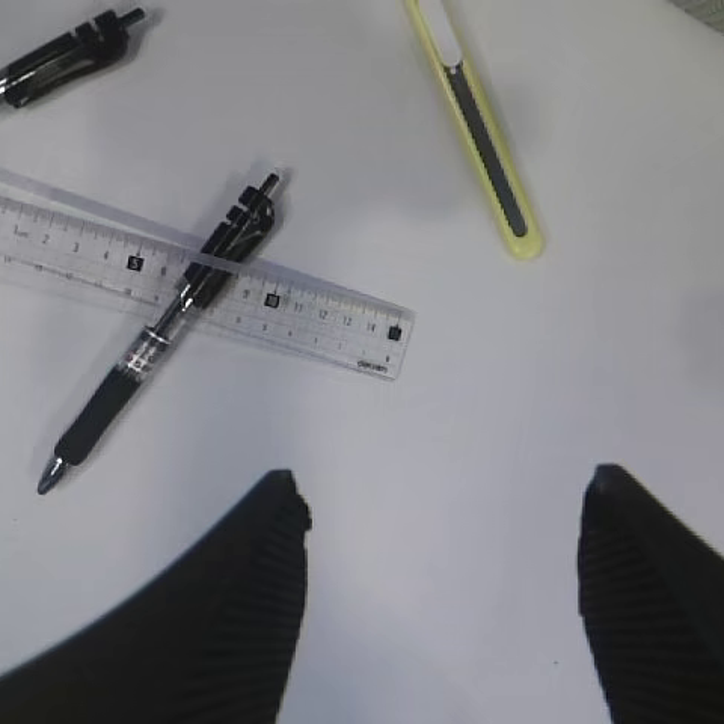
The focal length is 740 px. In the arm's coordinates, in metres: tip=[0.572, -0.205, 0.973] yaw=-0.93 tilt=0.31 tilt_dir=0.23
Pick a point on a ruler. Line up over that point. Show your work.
Ruler: pixel (309, 317)
Spot straight below the gripper: (374, 334)
Gap right in the picture: about -0.025 m
Gap up in the picture: about 0.007 m
Picture right, in the arm's axes = (cos(yaw), sin(yaw)) = (cos(-0.93), sin(-0.93)) = (0.598, -0.802)
Picture up, in the arm's axes = (-sin(yaw), cos(yaw)) = (0.802, 0.598)
Move = gap right * picture right + gap up * picture up = -0.025 * (0.598, -0.802) + 0.007 * (0.802, 0.598) = (-0.009, 0.024) m
Target = tip + move = (0.572, -0.205) + (-0.009, 0.024) = (0.563, -0.181) m
Length of the move = sqrt((-0.009)^2 + 0.024^2) = 0.026 m
Lined up already (within 0.02 m)? 0.026 >= 0.02, so no
